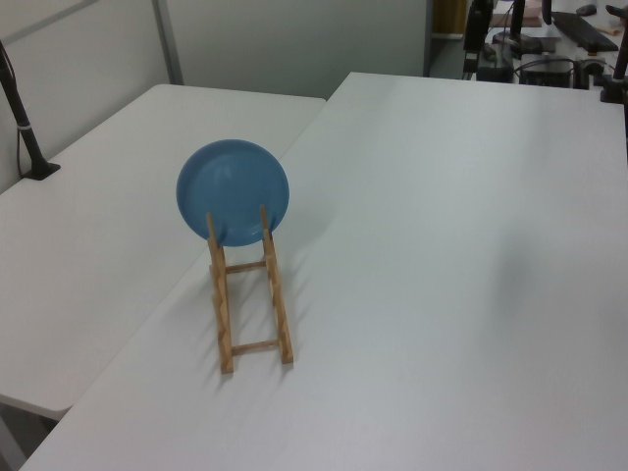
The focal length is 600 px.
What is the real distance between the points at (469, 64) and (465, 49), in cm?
3.7
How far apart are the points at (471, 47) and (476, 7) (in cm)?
6.1
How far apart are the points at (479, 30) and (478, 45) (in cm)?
2.2
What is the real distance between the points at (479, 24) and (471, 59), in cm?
6.4
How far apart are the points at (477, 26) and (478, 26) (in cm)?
0.2
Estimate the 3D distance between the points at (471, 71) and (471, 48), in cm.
5.0
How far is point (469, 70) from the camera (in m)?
0.98
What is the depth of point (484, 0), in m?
0.92
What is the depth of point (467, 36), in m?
0.93
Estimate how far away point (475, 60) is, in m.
0.97
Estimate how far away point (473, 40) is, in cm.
104.7
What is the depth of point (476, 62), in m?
0.97
